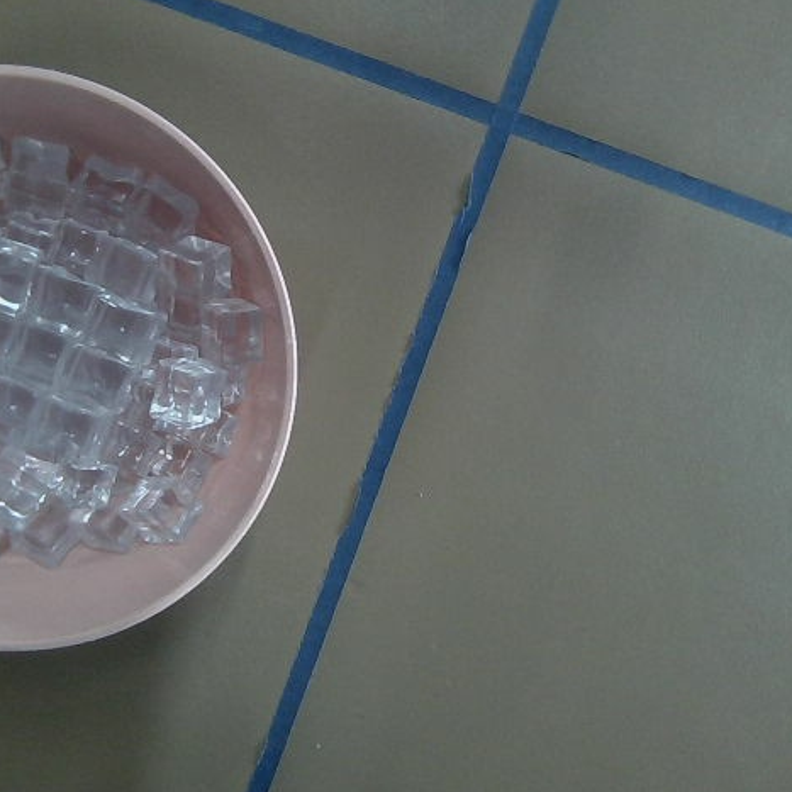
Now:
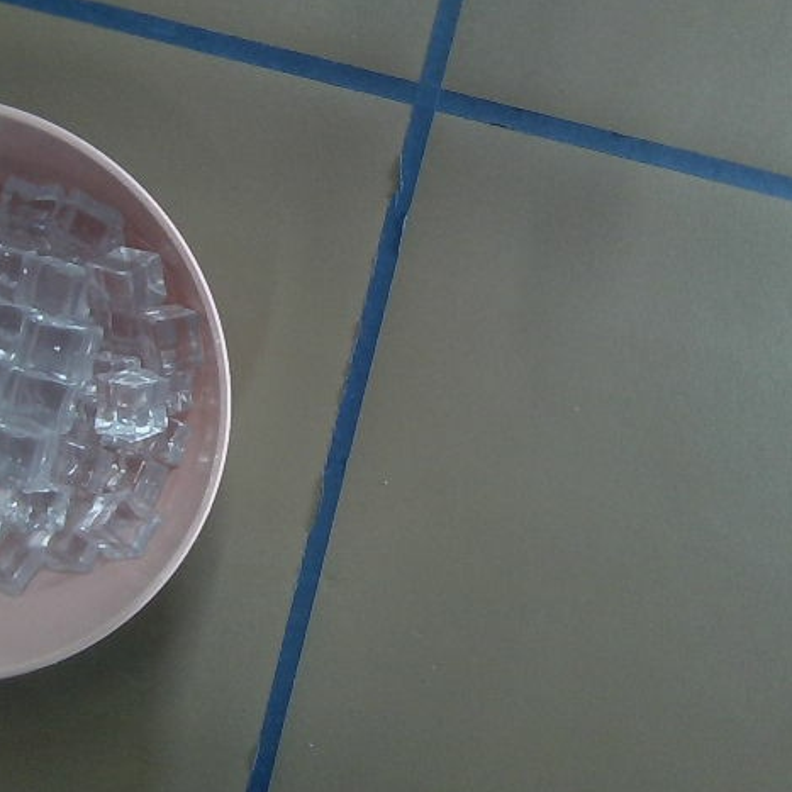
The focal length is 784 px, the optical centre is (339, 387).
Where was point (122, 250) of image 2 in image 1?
[193, 239]
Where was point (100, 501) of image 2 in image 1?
[144, 484]
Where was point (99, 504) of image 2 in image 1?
[143, 487]
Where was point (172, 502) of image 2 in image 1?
[215, 493]
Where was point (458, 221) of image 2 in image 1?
[521, 244]
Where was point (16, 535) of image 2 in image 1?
[57, 508]
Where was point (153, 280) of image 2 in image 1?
[221, 272]
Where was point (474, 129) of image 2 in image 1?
[546, 156]
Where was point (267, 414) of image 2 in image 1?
[311, 415]
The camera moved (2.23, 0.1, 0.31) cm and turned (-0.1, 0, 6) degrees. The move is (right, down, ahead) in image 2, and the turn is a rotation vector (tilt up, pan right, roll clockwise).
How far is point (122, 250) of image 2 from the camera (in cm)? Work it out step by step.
In image 1: (193, 239)
Lens distortion: small
Without the rotation = (193, 239) rotated by (0.1, 0, -6) degrees = (178, 254)
Disparity in x = 178 - 122 = 56 px
Pixels from centre = 178 - 339 = -161 px
Depth = (focal length * move right - pixels from centre * move ahead) / disparity = (784 * 2.23 - (-161) * 0.31) / 56 = (1748.32 - (-49.91)) / 56 = 1798.23 / 56 = 32.1 cm
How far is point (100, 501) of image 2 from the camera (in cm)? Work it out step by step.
In image 1: (144, 484)
Lens distortion: small
Without the rotation = (144, 484) rotated by (0.1, 0, -6) degrees = (155, 502)
Disparity in x = 155 - 100 = 55 px
Pixels from centre = 155 - 339 = -184 px
Depth = (focal length * move right - pixels from centre * move ahead) / disparity = (784 * 2.23 - (-184) * 0.31) / 55 = (1748.32 - (-57.04)) / 55 = 1805.36 / 55 = 32.8 cm
